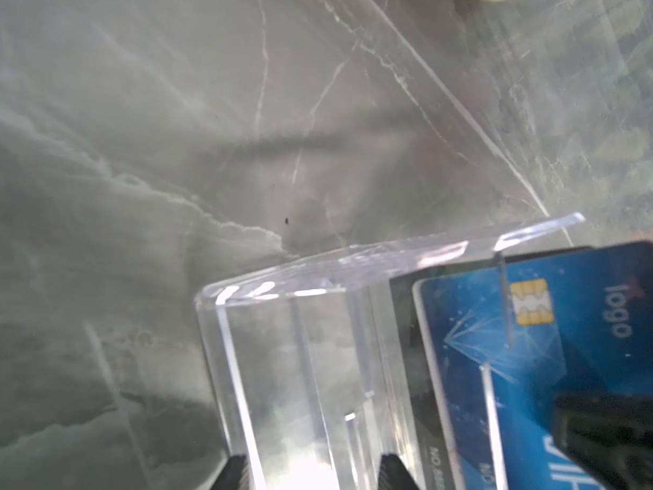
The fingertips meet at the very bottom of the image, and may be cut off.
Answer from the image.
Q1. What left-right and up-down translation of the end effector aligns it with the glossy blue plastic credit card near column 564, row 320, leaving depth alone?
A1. right by 2.4 inches; up by 1.5 inches

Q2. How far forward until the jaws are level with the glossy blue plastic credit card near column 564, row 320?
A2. 0.4 inches

